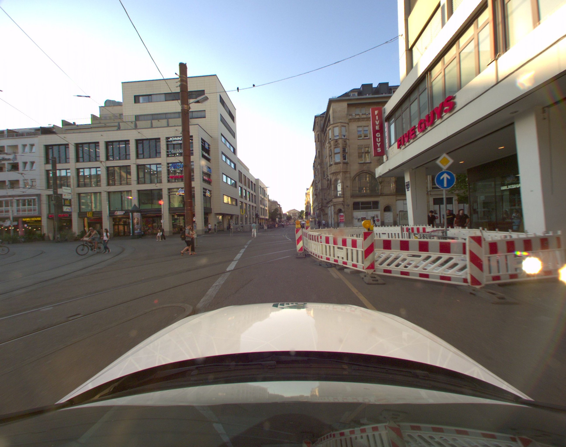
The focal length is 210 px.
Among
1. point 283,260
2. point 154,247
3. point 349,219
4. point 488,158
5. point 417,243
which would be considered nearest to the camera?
point 417,243

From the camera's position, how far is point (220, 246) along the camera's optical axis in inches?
568

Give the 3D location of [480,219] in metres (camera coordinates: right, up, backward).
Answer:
(10.31, 0.14, -11.30)

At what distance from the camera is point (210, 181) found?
4076 cm

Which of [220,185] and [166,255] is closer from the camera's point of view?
[166,255]

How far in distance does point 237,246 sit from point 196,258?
4.40m

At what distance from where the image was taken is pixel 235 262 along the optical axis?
27.4 ft

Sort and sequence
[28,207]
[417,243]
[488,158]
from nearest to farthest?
[417,243], [488,158], [28,207]

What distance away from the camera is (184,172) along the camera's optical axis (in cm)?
1407

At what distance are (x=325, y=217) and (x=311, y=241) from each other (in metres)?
40.6

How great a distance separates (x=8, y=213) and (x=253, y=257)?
55689mm

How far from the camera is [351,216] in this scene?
34.5 meters

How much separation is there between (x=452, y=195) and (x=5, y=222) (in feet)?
254

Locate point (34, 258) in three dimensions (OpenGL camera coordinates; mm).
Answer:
(-14713, -2097, -12326)

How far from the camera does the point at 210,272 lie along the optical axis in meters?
6.69

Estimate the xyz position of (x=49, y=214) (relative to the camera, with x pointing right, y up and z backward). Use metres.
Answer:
(-41.98, 1.38, -37.49)

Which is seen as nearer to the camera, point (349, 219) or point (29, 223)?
point (349, 219)

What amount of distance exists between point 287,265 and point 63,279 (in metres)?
7.06

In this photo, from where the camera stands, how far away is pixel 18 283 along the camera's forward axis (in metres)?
6.46

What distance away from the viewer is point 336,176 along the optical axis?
35.2m

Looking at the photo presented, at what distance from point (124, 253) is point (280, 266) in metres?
11.1

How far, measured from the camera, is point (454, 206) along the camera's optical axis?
111 ft

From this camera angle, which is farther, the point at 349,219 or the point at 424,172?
the point at 349,219
